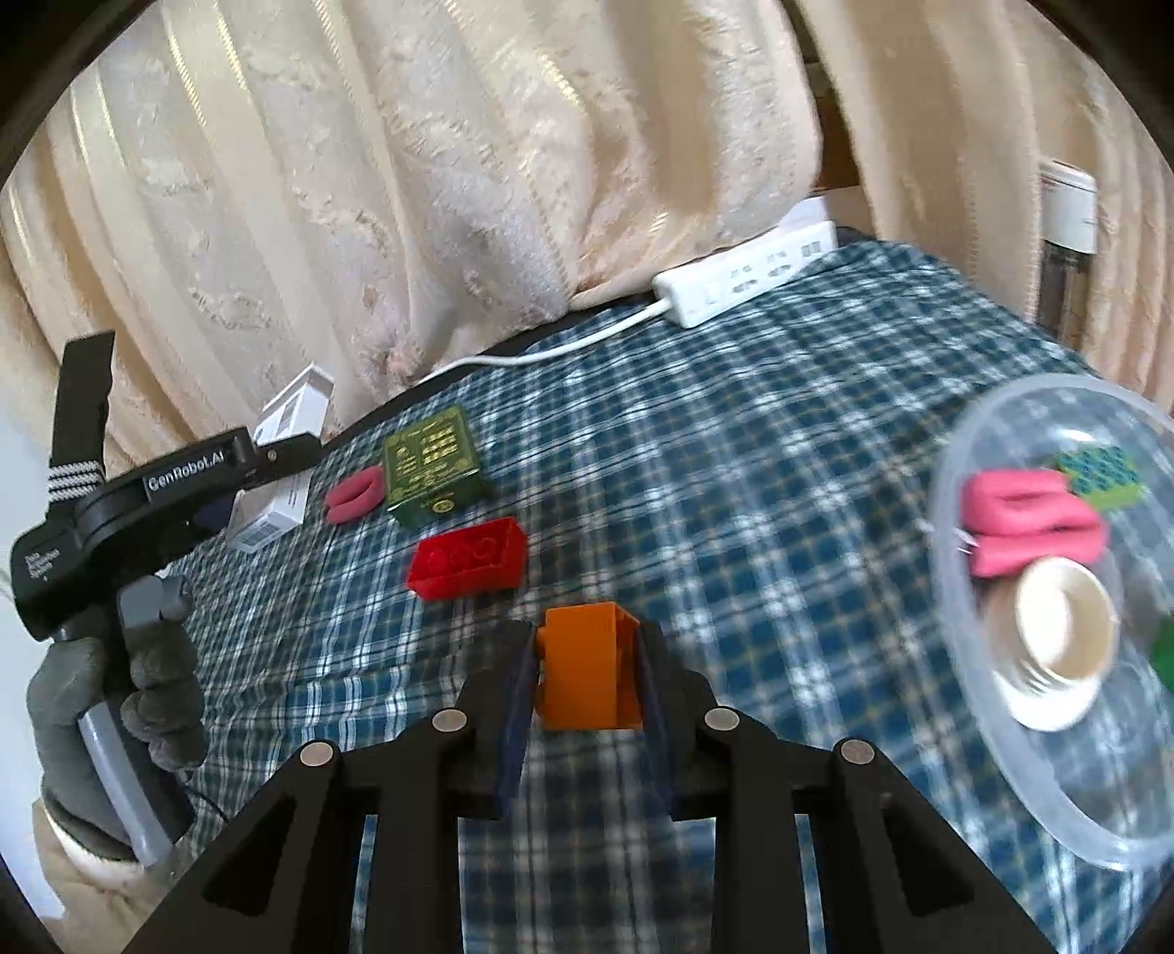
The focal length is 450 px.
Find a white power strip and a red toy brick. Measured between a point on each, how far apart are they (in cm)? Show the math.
White power strip: at (698, 289), depth ≈ 31.7 cm
Red toy brick: at (483, 558), depth ≈ 22.9 cm
Gap across the image ≈ 24.4 cm
Depth gap = 31.7 − 22.9 = 8.8 cm
Distance = √(gap across the image² + depth gap²) = √(24.4² + 8.8²) = 25.9 cm
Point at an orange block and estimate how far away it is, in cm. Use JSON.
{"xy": [585, 643], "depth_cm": 11.3}
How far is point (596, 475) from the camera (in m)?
0.262
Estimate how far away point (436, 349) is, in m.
0.439
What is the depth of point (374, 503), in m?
0.338
